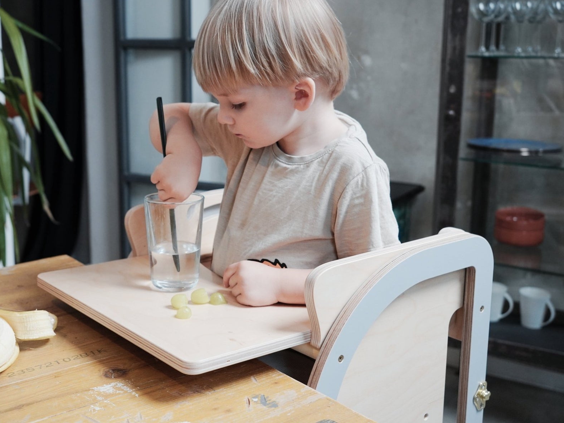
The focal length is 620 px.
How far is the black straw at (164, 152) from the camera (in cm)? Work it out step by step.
Edge pixels: (159, 96), (177, 270)
Real size ≈ 27.0 cm
Size in pixels = √((177 − 159)² + (270 − 96)²) = 175 px
Distance = focal length × real size ÷ size in pixels = 620 × 27.0 ÷ 175 = 95.7 cm
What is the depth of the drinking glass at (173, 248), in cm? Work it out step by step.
Edge pixels: (173, 202), (173, 291)
Real size ≈ 13.8 cm
Size in pixels = 291 − 202 = 89 px
Distance = focal length × real size ÷ size in pixels = 620 × 13.8 ÷ 89 = 96.1 cm
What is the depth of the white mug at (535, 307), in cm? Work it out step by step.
Edge pixels: (536, 287), (536, 329)
Real size ≈ 14.3 cm
Size in pixels = 329 − 287 = 42 px
Distance = focal length × real size ÷ size in pixels = 620 × 14.3 ÷ 42 = 211.1 cm
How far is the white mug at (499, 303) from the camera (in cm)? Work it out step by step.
Edge pixels: (499, 282), (496, 322)
Real size ≈ 13.9 cm
Size in pixels = √((499 − 496)² + (322 − 282)²) = 40 px
Distance = focal length × real size ÷ size in pixels = 620 × 13.9 ÷ 40 = 215.4 cm
